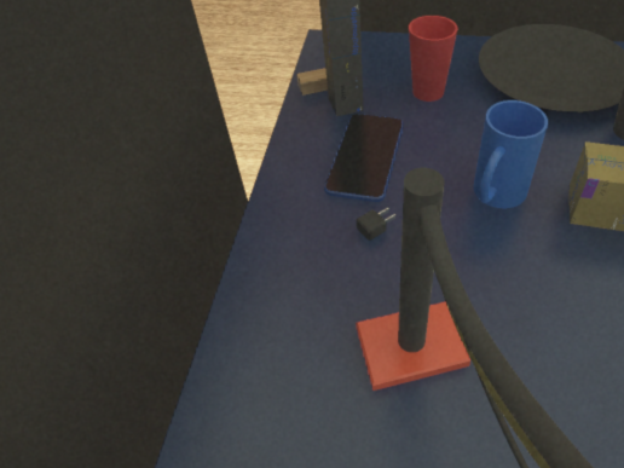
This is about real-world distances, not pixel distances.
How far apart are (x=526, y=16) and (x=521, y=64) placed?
445 millimetres

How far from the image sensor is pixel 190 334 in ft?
3.410

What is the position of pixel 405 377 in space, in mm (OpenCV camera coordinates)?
(87, 132, 481)

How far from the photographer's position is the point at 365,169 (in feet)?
2.194

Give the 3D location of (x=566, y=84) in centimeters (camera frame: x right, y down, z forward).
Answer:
(38.3, -22.6, 75.3)

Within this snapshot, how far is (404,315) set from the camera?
1.472 feet

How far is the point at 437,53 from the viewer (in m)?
0.693

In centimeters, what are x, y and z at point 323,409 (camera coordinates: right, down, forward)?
(1.2, 15.9, 48.4)

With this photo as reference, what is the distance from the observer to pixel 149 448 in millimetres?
911

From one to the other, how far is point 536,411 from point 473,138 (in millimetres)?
530

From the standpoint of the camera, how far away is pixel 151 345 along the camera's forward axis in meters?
0.893

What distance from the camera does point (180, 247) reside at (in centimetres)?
97.0

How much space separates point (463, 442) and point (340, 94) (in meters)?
0.476

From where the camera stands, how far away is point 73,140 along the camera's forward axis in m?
0.664

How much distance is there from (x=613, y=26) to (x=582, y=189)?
0.803 metres

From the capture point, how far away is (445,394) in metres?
0.478
